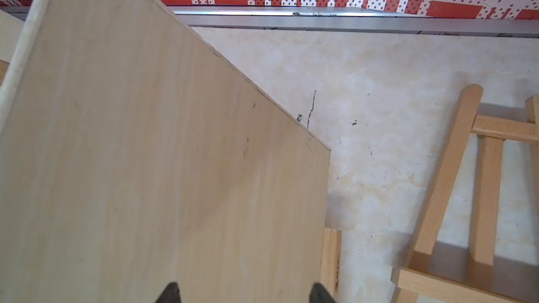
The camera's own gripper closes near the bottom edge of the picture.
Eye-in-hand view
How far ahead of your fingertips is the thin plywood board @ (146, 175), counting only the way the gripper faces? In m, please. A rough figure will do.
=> 0.05 m
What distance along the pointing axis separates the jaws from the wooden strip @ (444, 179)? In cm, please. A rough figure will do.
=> 21 cm
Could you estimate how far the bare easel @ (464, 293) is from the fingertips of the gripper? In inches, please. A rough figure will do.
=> 12 in
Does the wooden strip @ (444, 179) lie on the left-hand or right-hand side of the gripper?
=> Right
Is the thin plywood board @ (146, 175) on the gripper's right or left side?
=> Left
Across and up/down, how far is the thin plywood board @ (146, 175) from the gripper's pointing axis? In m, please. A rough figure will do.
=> Left by 0.05 m and up by 0.02 m
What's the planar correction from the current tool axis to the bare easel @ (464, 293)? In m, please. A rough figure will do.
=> Right by 0.23 m and down by 0.16 m
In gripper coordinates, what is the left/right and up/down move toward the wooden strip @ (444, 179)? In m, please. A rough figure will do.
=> Right by 0.25 m and down by 0.09 m
